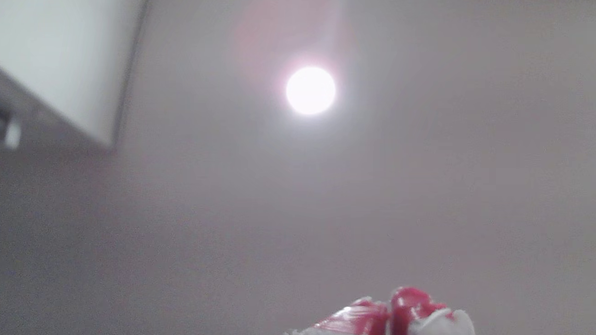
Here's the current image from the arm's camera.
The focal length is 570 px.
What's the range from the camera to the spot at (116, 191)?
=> 41.2 in
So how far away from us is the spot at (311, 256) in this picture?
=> 38.6 in
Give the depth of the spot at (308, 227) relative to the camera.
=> 39.0 in
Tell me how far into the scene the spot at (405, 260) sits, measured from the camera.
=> 37.8 in
